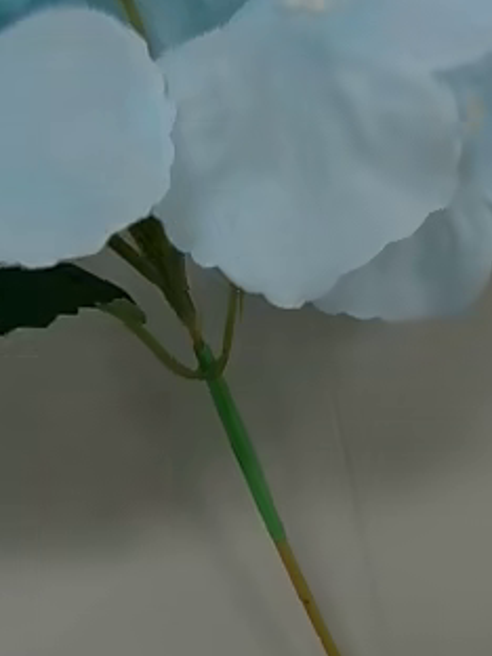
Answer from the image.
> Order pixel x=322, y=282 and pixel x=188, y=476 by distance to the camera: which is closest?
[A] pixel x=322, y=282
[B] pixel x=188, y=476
A
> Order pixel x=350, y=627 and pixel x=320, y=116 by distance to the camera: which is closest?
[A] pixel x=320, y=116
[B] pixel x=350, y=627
A
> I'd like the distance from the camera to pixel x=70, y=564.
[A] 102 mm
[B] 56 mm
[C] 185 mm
C
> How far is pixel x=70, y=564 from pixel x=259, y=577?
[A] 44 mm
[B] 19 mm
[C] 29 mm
A
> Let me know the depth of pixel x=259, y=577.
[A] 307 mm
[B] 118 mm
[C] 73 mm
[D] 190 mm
D
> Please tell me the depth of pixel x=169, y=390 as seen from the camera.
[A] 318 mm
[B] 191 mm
B
